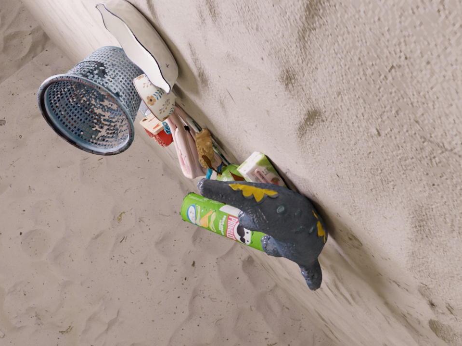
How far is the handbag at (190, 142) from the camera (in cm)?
119.2
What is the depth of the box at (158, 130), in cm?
134.4
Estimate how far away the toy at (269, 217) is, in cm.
79.5
